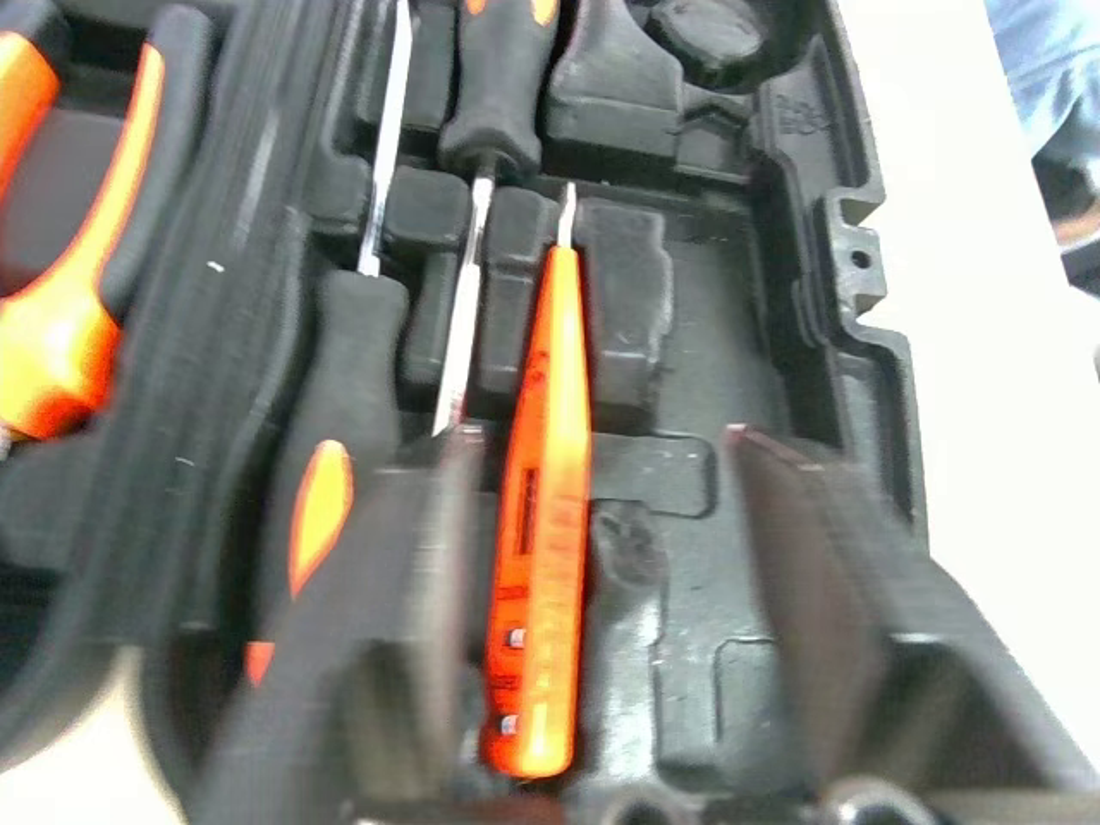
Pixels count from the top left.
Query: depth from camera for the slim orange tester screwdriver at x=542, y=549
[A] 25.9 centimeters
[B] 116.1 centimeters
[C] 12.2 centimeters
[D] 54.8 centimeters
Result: C
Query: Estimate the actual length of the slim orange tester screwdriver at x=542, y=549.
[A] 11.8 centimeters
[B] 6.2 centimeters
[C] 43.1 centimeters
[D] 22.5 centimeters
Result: A
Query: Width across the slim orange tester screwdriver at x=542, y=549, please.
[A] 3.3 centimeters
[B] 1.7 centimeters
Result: B
